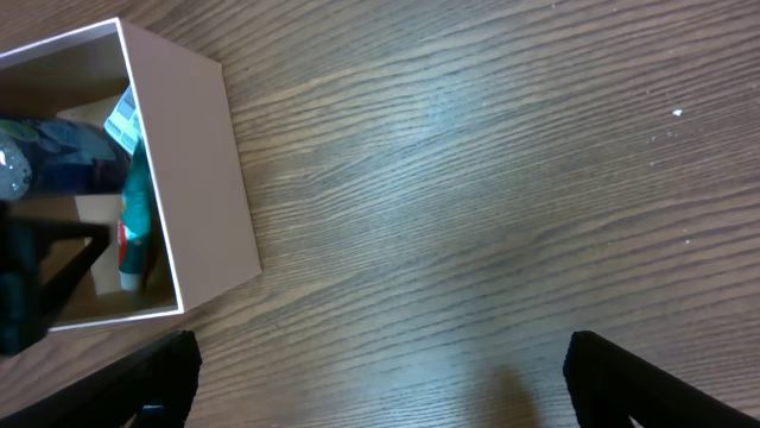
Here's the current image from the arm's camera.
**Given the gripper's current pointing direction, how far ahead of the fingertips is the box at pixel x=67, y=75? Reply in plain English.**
Only counting the approach direction, the box at pixel x=67, y=75 is forward of the fingertip plane by 23.6 cm.

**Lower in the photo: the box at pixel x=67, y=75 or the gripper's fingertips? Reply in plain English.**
In the photo, the gripper's fingertips appear lower than the box at pixel x=67, y=75.

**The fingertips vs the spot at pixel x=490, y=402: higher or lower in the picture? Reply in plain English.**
The fingertips are higher in the picture.

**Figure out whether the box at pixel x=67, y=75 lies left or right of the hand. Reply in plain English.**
Aligning the TCP with the box at pixel x=67, y=75 requires a shift to the left.

